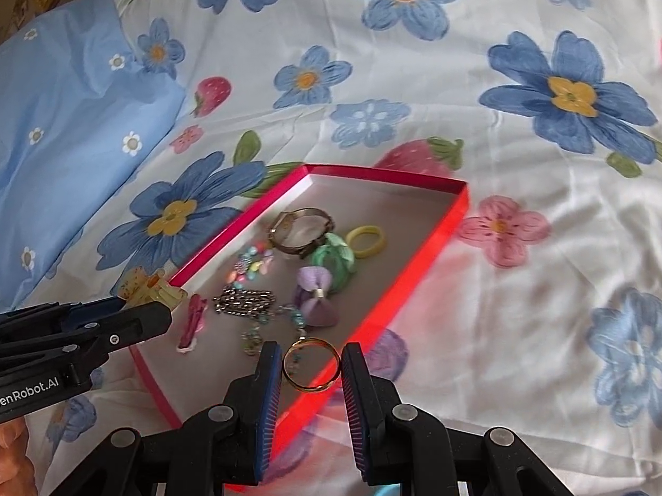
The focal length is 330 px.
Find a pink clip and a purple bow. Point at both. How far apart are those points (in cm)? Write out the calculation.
Pink clip: at (196, 304), depth ≈ 29.5 cm
Purple bow: at (311, 301), depth ≈ 23.7 cm
Difference across the image ≈ 10.8 cm
Depth difference = 29.5 − 23.7 = 5.8 cm
Straight-line distance = √(difference across the image² + depth difference²) = √(10.8² + 5.8²) = 12.3 cm
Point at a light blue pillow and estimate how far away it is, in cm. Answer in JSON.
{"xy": [58, 116], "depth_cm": 56.8}
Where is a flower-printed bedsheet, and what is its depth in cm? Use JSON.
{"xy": [550, 69], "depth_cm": 31.8}
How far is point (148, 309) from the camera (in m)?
0.162
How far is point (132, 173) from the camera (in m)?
0.595
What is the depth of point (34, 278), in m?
0.456
